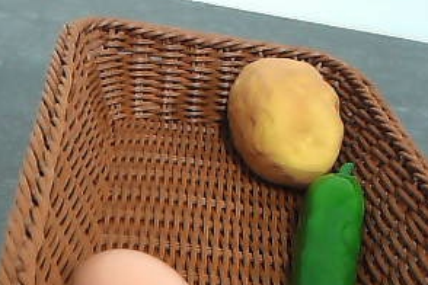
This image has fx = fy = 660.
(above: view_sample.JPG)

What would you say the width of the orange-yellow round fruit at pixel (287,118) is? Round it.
Maybe 7 centimeters.
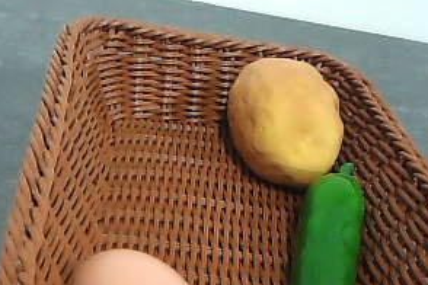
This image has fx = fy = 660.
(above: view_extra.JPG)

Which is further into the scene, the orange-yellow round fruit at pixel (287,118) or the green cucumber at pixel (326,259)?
The orange-yellow round fruit is farther.
